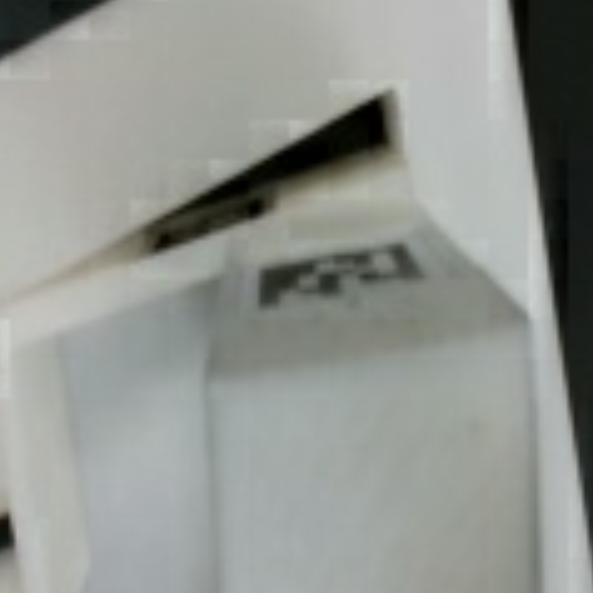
The 3D distance between the point at [401, 401] and the point at [181, 470] comes to 10.0 cm.
The 3D distance between the point at [92, 351] and the point at [401, 87] comes to 7.1 cm.
The 3D distance between the point at [530, 12] and the point at [117, 186] comes to 8.1 cm.
Of the point at [401, 401] and the point at [520, 296], the camera is farther from the point at [520, 296].
Depth-wise, the point at [181, 470] exceeds the point at [401, 87] by 3.5 cm.
The distance between the lens and the point at [530, 12] is 15.1 cm.
Measured from the camera, the point at [92, 351] is 15.9 cm away.
In this image, the depth of the point at [117, 186] is roughly 12.9 cm.
